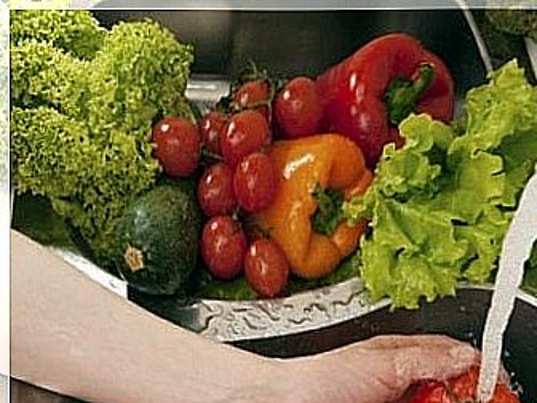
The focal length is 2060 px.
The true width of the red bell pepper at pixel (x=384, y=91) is 0.3 feet.
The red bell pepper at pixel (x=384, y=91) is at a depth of 4.8 feet.
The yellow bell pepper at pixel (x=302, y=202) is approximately 0.3 feet in width.
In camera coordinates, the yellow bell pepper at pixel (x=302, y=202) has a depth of 4.6 feet.
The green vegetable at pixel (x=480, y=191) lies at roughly 4.4 feet from the camera.
